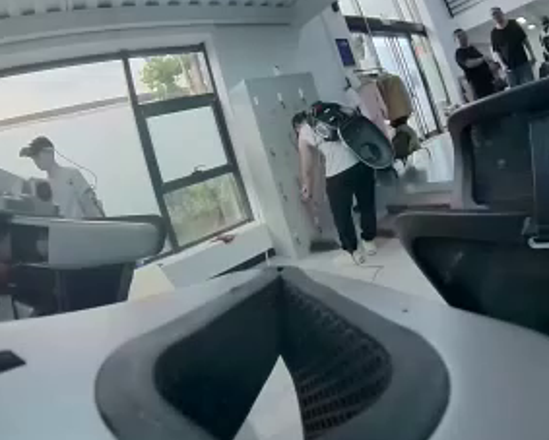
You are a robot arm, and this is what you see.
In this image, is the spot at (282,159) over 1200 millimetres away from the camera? Yes.
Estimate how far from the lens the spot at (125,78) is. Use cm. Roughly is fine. About 255 centimetres.
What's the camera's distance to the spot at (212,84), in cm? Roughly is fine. About 303 centimetres.
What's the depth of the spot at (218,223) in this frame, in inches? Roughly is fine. About 129 inches.
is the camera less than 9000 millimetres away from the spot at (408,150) Yes.
